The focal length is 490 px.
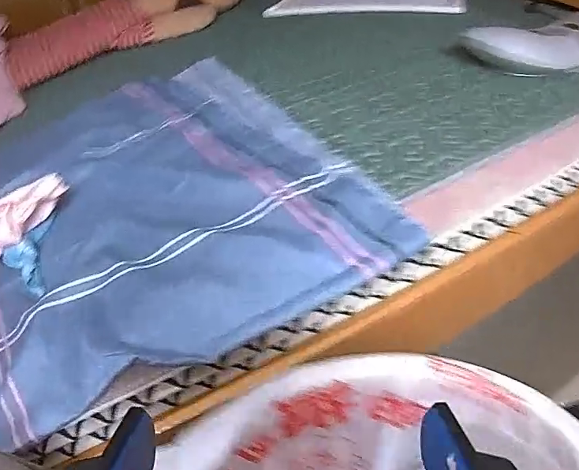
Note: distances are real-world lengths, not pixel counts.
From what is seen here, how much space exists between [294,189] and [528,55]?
0.463 m

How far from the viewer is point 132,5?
1181 mm

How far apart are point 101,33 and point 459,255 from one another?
112.2cm

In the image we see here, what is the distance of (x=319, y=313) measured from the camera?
396 mm

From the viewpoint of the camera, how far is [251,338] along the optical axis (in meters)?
0.378

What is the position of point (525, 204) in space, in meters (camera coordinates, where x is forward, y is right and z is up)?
(0.478, 0.251, 0.037)

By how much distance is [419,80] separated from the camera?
0.708m

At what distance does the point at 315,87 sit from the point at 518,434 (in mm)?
617

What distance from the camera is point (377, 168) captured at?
53.1cm

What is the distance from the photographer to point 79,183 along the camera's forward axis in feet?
1.989

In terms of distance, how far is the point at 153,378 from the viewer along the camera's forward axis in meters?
0.360

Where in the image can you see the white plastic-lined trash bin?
(576, 409)

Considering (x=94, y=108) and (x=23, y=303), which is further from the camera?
(x=94, y=108)

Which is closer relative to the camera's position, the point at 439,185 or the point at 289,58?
the point at 439,185

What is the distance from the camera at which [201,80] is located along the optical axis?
2.718ft

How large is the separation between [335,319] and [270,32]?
2.751 feet

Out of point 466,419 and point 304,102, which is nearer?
point 466,419

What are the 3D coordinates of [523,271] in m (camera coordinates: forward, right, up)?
(0.500, 0.261, -0.036)
